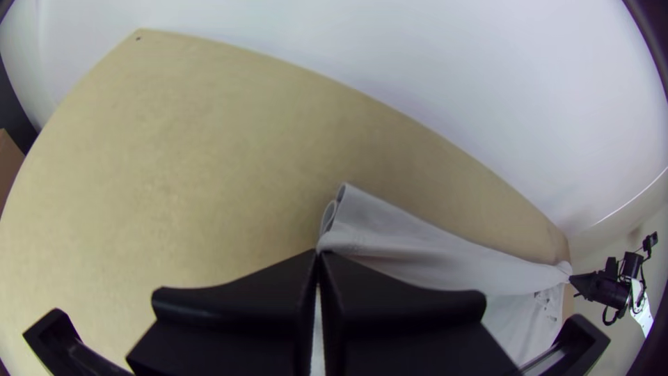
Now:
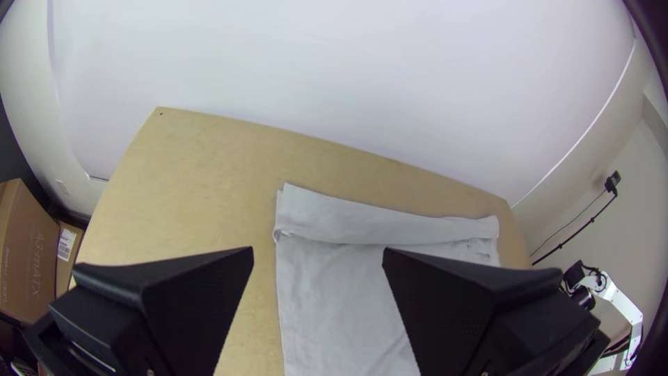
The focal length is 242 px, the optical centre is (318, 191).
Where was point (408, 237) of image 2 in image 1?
[504, 306]
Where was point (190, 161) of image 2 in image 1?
[151, 126]
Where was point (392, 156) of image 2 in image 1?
[490, 163]
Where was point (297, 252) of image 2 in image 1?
hidden
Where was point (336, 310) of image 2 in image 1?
out of view
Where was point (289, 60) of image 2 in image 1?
out of view
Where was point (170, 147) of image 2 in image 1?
[126, 94]
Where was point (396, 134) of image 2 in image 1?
[510, 137]
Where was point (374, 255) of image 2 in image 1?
hidden
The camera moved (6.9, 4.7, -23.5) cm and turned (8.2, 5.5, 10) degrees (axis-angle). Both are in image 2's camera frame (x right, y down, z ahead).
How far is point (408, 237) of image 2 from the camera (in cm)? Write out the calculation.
Same point in image 1: (504, 306)
Lens distortion: too large to triangulate
Estimated depth ≈ 45.7 cm
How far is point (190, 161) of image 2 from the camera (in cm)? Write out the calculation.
Same point in image 1: (151, 126)
Lens distortion: too large to triangulate
Estimated depth ≈ 38.7 cm
